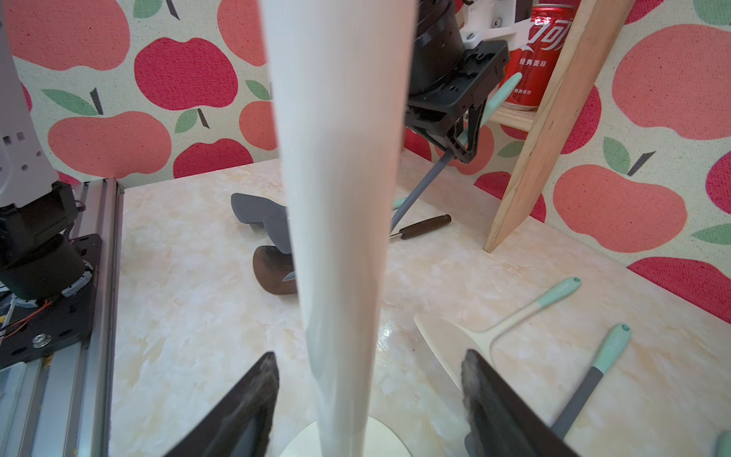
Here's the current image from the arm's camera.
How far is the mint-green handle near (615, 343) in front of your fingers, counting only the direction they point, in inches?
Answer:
6.5
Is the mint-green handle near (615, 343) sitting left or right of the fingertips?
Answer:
right
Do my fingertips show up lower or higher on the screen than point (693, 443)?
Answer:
higher
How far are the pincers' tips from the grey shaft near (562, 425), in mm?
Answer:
292
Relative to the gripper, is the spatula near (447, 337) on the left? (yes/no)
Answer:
no
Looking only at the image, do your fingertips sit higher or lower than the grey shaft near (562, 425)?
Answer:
higher
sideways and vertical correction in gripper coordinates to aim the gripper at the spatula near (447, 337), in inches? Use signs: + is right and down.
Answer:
3.9, 7.1
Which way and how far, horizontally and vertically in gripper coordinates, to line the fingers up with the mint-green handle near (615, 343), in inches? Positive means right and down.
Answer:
12.3, 7.4
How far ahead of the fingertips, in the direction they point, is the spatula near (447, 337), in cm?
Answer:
16.6
